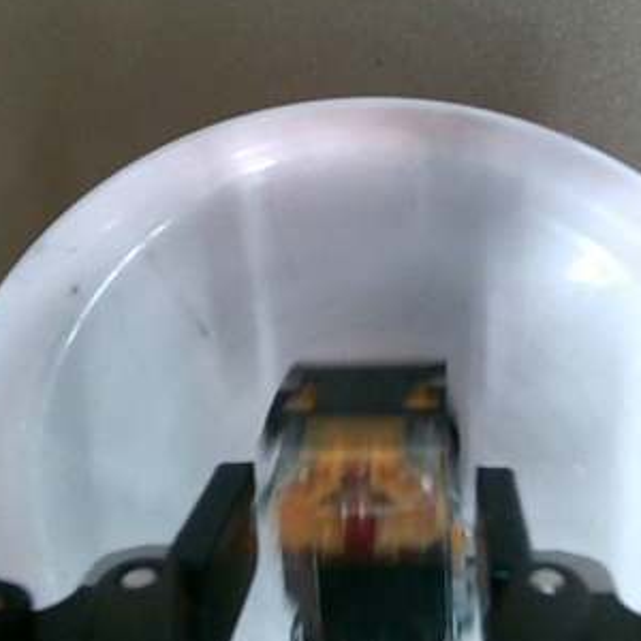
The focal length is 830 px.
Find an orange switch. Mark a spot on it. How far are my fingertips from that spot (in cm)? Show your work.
Where the fingertips would meet: at (369, 516), depth: about 16.4 cm
Orange switch: at (362, 501), depth: about 14.5 cm
Ahead = object depth - fingertip depth = 14.5 - 16.4 = -1.9 cm
Right of the fingertips: about 0.0 cm
Down from the fingertips: about -1.0 cm
Straight-line distance = sqrt(ahead^2 + right^2 + down^2) = sqrt((-1.9)^2 + 0.0^2 + (-1.0)^2) = 2.1 cm
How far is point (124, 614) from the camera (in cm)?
10.9
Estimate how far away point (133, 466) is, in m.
0.179
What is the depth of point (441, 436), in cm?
15.0
